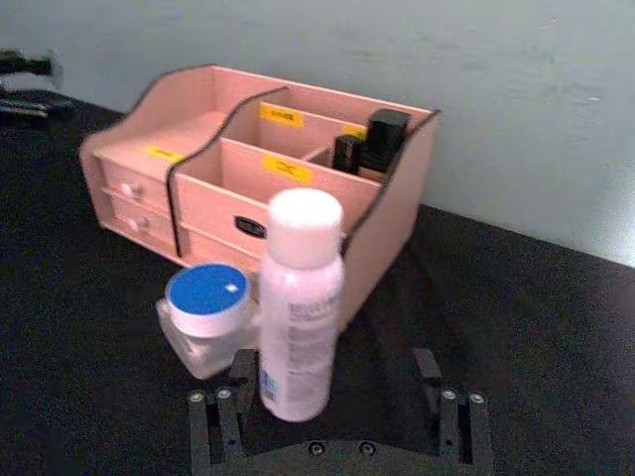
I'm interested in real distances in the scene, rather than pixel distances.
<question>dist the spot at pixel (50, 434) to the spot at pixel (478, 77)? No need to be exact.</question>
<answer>48 centimeters</answer>
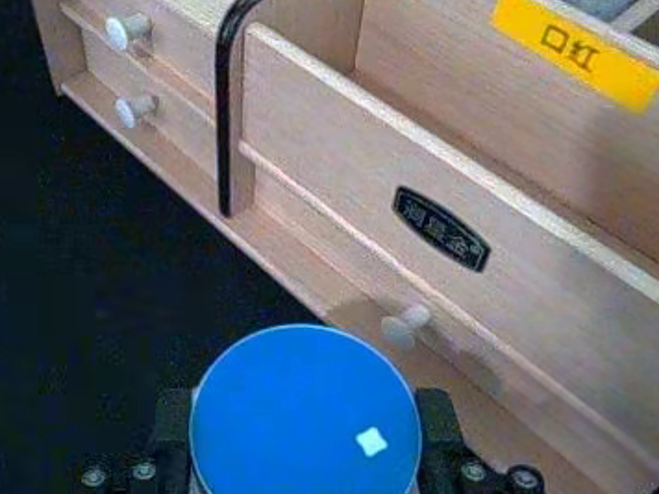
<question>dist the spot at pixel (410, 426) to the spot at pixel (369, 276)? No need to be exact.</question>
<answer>7 centimeters</answer>
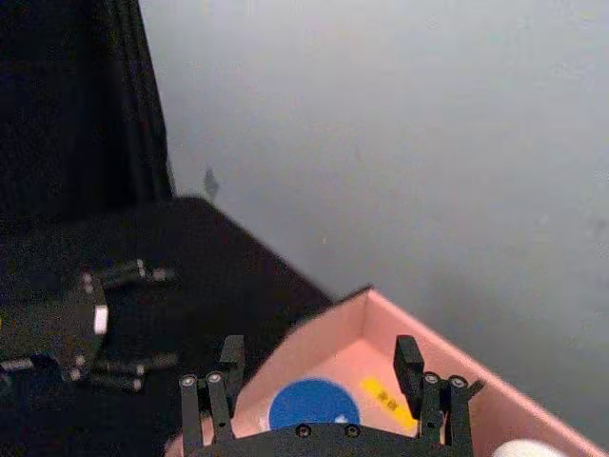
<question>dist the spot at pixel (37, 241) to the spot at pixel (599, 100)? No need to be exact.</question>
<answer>76 centimeters</answer>
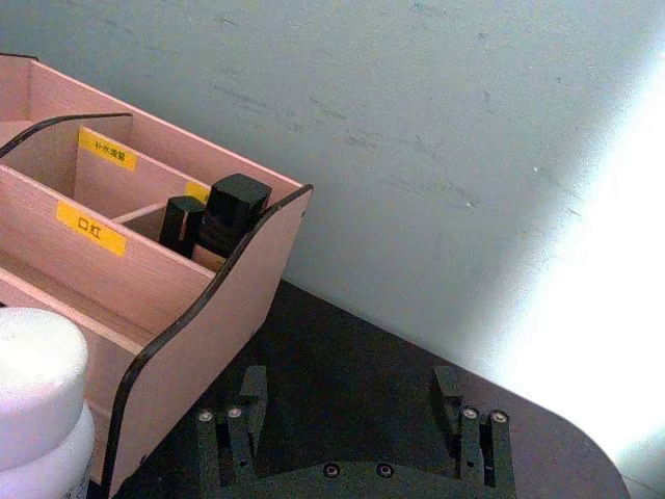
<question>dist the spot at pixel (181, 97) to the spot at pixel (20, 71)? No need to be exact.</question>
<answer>13 centimeters</answer>
